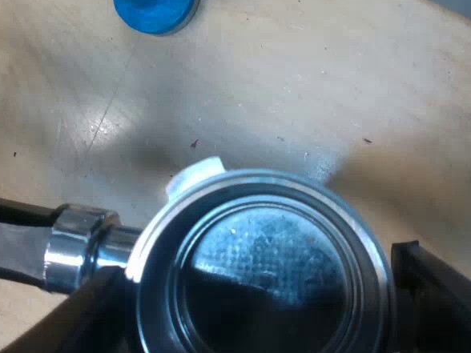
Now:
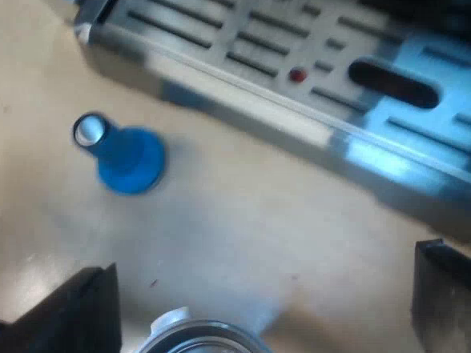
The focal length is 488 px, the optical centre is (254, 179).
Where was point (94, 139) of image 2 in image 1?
out of view
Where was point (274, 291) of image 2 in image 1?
[339, 159]
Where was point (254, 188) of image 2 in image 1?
[316, 24]
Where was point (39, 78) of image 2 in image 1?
out of view
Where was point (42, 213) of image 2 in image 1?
[55, 59]
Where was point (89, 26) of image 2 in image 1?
out of view
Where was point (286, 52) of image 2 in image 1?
out of view
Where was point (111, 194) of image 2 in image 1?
[134, 35]
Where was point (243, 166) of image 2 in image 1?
out of view
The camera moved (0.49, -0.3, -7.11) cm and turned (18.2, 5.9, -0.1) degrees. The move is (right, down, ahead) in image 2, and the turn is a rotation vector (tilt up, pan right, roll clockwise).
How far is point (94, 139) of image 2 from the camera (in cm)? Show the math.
Match in image 1: out of view, so can't triangulate
Estimated depth ≈ 30.1 cm
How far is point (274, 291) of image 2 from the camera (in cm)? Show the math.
Match in image 1: (339, 159)
Lens distortion: small
With the camera's turn undone = (339, 159) rotated by (-18.2, -5.9, 0.1) degrees = (290, 317)
Disparity in y = 317 − 291 = 26 px
Pixels from centre = 317 − 179 = 138 px
Depth = (focal length × move down − pixels from centre × move ahead) / disparity = (488 × (-0.3) − 138 × (-7.11)) / 26 = (-146.4 − (-981.18)) / 26 = 834.78 / 26 = 32.1 cm
